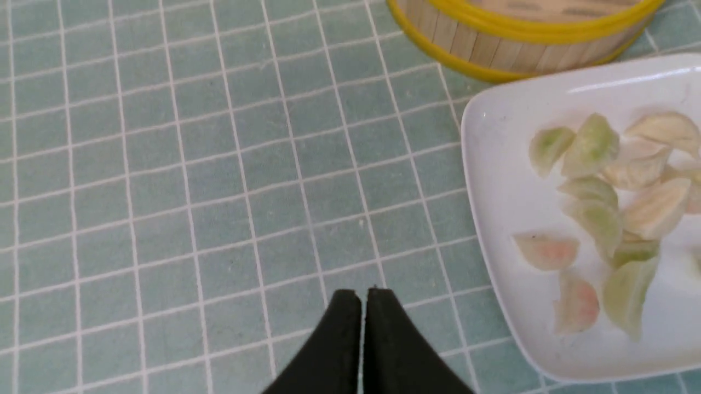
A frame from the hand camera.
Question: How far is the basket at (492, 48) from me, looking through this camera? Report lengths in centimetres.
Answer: 40 cm

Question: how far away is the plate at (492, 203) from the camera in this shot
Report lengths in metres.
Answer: 0.40 m

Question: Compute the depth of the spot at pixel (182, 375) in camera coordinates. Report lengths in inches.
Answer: 15 in

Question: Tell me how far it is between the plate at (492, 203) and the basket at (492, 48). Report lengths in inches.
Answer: 5 in

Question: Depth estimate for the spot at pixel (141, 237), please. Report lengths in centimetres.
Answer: 40 cm

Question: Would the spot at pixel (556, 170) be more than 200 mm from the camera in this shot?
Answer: Yep

